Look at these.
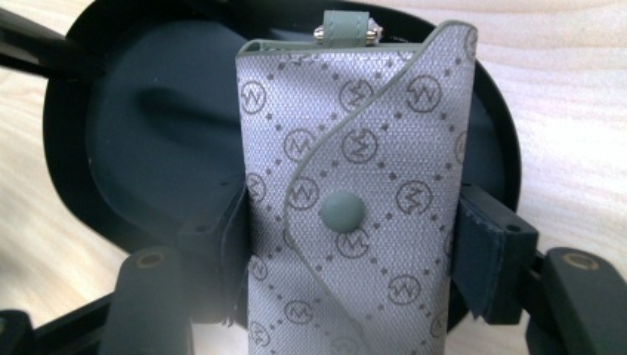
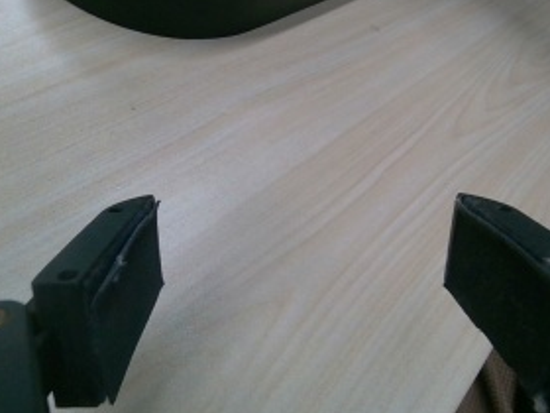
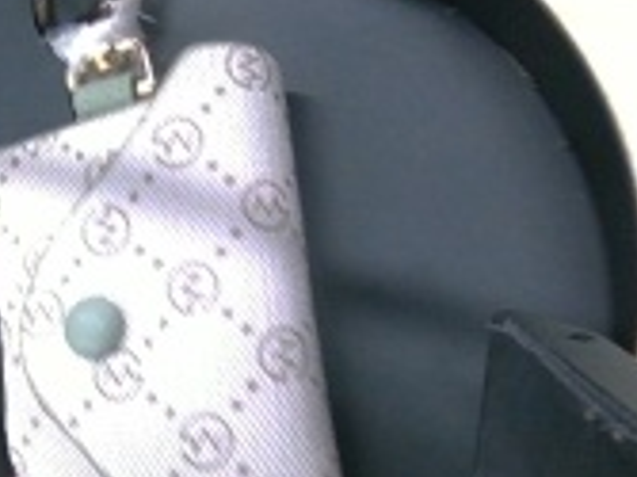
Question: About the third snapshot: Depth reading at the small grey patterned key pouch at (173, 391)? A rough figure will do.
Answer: 13 cm.

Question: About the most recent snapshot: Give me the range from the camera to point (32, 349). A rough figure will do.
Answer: 13 cm.

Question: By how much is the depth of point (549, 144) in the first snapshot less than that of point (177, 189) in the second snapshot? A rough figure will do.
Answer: 3 cm.

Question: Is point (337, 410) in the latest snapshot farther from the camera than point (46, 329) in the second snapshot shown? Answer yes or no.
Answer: Yes.

